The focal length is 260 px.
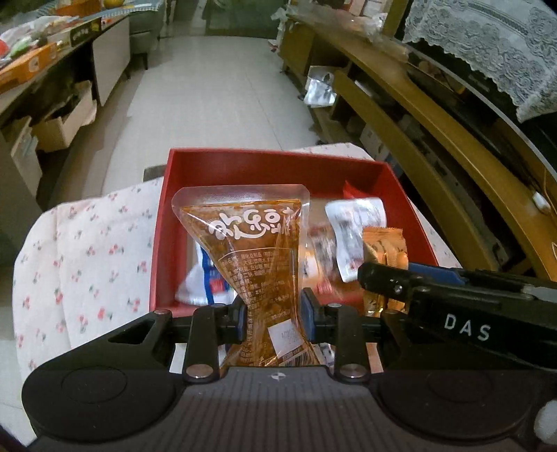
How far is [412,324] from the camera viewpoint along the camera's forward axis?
0.081 meters

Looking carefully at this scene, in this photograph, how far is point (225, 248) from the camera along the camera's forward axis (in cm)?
12.1

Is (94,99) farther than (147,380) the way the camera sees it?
Yes

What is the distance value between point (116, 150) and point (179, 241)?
2.303ft

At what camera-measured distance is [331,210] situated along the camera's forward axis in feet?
0.926

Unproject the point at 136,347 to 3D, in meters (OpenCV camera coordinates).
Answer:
(-0.042, 0.034, 0.064)

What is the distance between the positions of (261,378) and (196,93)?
125.1cm

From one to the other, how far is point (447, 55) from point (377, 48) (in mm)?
358

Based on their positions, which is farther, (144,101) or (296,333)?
(144,101)

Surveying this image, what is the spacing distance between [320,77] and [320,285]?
924 millimetres

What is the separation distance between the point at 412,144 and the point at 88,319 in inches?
23.67

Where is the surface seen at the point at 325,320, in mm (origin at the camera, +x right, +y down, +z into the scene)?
(20, 36, 103)

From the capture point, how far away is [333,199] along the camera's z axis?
1.191 feet

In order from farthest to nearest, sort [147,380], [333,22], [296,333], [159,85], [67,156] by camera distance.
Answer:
[159,85]
[333,22]
[67,156]
[296,333]
[147,380]

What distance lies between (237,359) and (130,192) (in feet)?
0.886

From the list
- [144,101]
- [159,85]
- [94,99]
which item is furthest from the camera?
[159,85]

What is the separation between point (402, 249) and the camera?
0.169m

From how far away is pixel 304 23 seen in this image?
2.988 feet

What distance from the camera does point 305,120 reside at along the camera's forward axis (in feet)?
3.419

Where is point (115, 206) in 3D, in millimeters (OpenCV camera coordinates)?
(-203, -36, 278)

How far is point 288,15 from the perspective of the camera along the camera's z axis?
40.80 inches

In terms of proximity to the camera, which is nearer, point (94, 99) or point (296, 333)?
point (296, 333)

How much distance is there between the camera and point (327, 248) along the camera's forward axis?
0.874 feet
